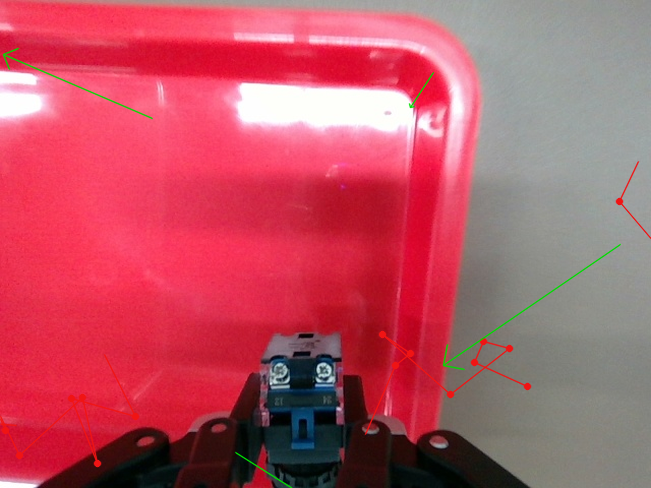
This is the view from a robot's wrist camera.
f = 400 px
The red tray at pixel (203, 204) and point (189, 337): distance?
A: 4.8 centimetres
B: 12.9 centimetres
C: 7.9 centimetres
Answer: C
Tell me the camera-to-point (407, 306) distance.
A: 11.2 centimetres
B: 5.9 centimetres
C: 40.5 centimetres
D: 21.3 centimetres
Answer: D
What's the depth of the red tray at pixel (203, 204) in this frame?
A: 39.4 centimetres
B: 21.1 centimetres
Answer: B
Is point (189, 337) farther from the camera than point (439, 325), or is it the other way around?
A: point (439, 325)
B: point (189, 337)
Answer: B
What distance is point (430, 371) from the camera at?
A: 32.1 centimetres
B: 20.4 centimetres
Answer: B
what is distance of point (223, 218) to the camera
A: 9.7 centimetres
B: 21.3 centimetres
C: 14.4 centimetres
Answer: B
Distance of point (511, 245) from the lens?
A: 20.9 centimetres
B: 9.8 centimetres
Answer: A
